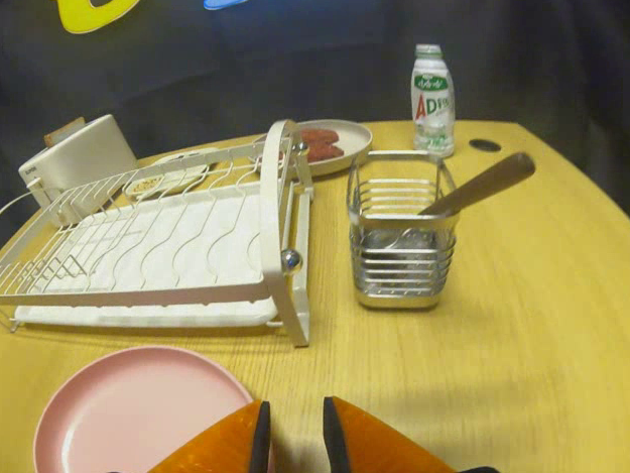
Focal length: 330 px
nearer to lens (the spot at (244, 331) / the spot at (45, 261)): The spot at (244, 331).
dist the spot at (45, 261) to the spot at (306, 236): 16.4 inches.
distance camera to the spot at (306, 236): 12.7 inches.
the spot at (470, 367) z distance from camera: 7.5 inches.
